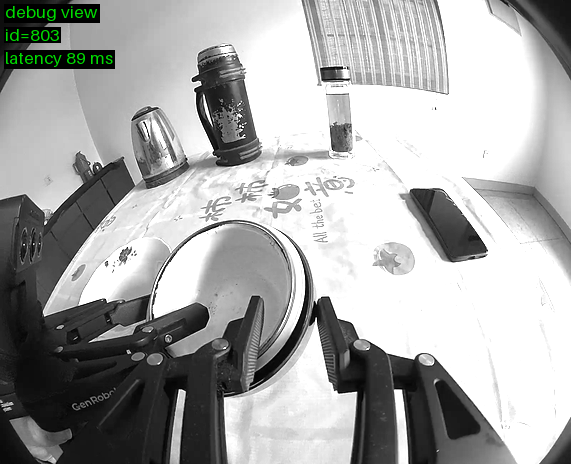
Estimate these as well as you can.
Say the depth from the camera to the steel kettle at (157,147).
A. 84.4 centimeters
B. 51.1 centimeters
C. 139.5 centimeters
B
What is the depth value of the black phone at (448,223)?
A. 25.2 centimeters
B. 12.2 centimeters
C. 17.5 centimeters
A
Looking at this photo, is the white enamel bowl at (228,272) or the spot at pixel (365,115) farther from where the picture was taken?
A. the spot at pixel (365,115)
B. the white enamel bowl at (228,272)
A
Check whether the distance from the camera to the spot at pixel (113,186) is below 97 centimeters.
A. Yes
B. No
B
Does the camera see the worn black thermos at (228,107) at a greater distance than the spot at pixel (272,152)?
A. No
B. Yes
A
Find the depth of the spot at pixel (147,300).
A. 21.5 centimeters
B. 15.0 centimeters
B
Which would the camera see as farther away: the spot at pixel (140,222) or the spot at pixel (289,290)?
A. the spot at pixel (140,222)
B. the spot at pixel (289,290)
A
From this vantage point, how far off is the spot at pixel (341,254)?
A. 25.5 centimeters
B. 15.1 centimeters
A
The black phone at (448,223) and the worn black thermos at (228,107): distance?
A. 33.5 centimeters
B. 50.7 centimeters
B
